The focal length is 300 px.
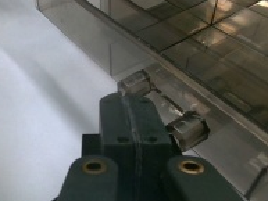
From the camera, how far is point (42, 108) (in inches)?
6.54

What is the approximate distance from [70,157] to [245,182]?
85 mm

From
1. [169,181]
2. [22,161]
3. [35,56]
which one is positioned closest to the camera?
[169,181]

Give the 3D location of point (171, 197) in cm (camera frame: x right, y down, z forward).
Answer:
(0.7, 2.0, 6.3)

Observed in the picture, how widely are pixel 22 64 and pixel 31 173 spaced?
0.280 feet

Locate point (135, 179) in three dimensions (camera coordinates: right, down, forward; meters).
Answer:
(0.000, 0.020, 0.075)

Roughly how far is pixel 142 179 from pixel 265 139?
1.19 inches

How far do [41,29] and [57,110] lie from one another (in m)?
0.088

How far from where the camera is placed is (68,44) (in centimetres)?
21.0

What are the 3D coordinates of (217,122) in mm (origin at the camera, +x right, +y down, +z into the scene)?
(22, 6, 85)

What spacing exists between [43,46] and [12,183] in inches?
4.27

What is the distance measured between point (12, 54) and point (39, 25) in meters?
0.040

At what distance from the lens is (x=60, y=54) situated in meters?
0.202

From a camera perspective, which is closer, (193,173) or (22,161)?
(193,173)

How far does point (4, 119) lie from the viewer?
159 mm

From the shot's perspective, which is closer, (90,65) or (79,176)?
(79,176)

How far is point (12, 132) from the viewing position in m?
0.153

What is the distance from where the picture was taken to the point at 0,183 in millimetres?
132

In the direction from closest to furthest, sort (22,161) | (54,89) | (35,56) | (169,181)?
(169,181), (22,161), (54,89), (35,56)

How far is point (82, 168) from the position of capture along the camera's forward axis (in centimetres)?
6.8

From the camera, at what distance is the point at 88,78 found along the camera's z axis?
18.6 cm

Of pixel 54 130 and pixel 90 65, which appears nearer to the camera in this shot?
pixel 54 130

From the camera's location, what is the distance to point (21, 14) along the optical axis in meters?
0.238
